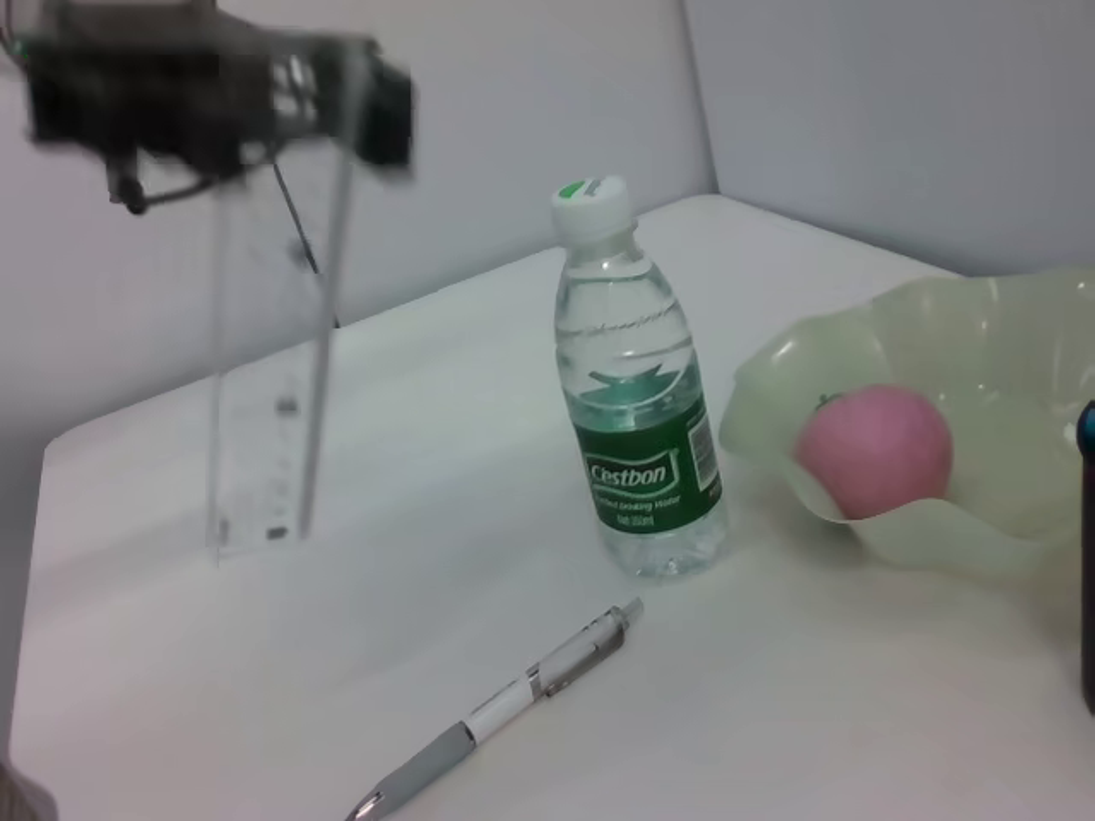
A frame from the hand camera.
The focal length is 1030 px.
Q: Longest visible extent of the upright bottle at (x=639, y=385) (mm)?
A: Roughly 178 millimeters
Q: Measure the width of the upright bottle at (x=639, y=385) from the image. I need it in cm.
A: Roughly 5.9 centimeters
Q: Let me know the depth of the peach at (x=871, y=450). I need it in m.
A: Roughly 0.434 meters
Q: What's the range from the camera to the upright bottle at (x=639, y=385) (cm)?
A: Roughly 42.4 centimeters
